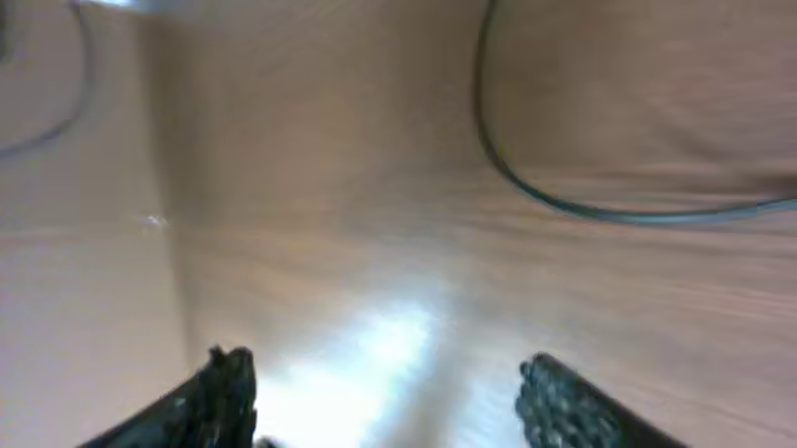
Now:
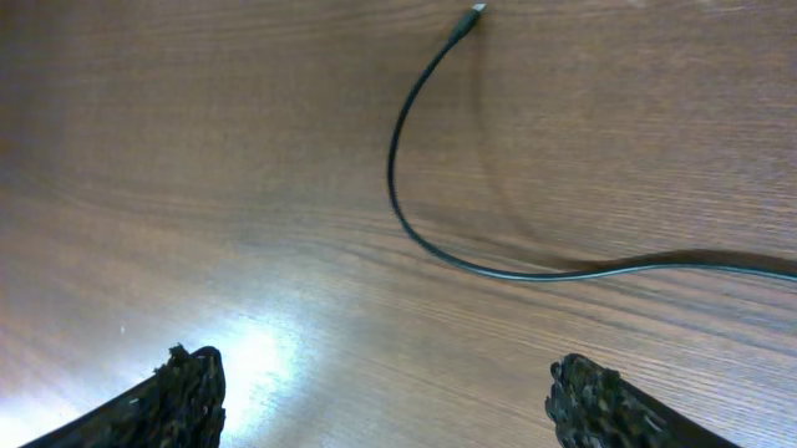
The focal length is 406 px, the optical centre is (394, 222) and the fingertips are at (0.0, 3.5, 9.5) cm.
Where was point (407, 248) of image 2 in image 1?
[525, 206]
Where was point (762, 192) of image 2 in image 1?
out of view
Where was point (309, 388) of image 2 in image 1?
[436, 377]
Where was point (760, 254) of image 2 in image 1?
out of view
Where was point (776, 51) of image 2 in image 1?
out of view
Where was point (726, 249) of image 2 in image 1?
out of view
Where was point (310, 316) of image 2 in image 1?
[432, 302]
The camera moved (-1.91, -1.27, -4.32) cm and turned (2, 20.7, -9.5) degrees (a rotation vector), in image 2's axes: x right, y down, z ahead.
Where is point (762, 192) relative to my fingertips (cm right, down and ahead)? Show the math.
Match in image 1: out of view, so can't triangulate
Depth by eye: about 19.1 cm
Right of the camera: about 17.5 cm
Down from the camera: about -1.5 cm
Offset = (right, down, depth) - fingertips = (17.5, -1.5, 19.1) - (0.0, 3.5, 9.5) = (17.5, -5.0, 9.6) cm
Between the fingers? no
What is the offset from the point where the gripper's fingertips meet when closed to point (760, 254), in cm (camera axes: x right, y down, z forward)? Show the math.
Match in image 1: out of view, so can't triangulate
Depth by eye: about 19.1 cm
Right of the camera: about 17.4 cm
Down from the camera: about 1.5 cm
Offset = (right, down, depth) - fingertips = (17.4, 1.5, 19.1) - (0.0, 3.5, 9.5) = (17.4, -2.0, 9.6) cm
Between the fingers? no
